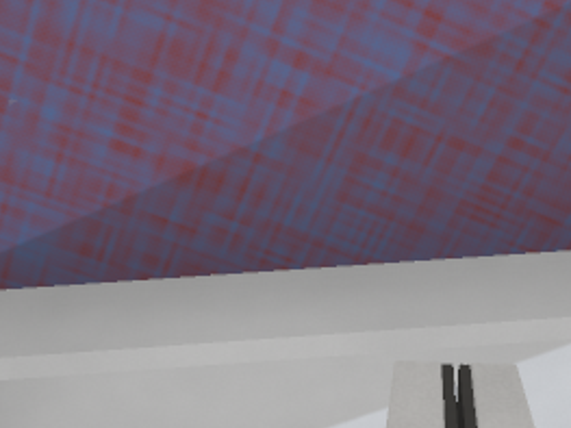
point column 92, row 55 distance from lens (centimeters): 16.0
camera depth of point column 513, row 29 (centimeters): 14.2
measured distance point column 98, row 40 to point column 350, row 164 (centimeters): 6.7
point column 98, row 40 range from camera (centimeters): 15.8
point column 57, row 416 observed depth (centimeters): 21.8
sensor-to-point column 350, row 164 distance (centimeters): 16.6
